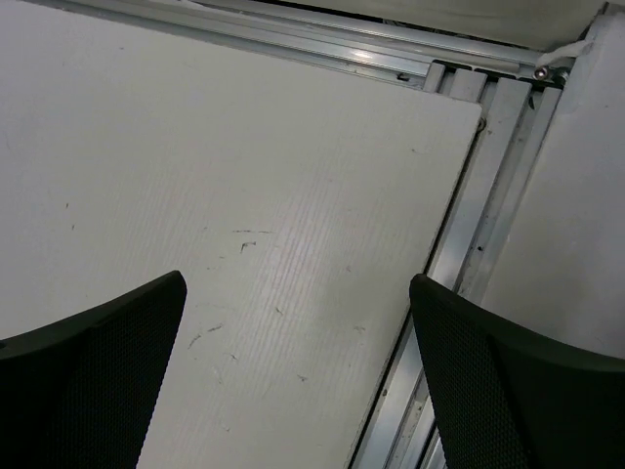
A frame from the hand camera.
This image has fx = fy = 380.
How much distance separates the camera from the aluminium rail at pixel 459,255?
about 9.8 inches
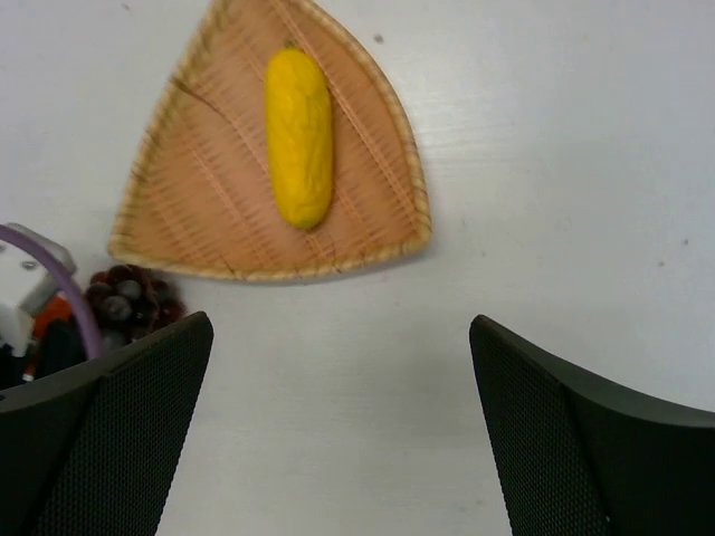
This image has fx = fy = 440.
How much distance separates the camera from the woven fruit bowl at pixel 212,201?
about 13.3 inches
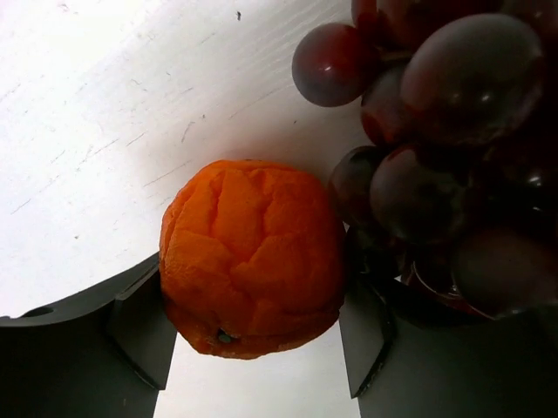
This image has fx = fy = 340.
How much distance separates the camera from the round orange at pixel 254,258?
about 3.7 inches
